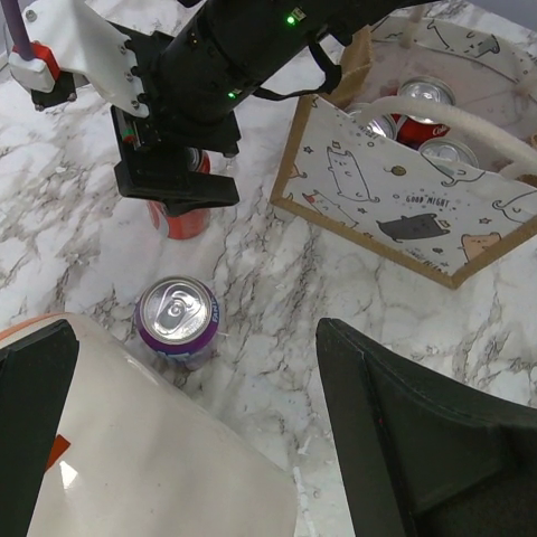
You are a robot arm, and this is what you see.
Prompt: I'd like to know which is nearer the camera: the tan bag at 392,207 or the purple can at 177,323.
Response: purple can

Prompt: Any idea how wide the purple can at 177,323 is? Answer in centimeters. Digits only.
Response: 6.4

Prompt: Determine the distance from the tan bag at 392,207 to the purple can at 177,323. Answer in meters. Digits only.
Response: 0.222

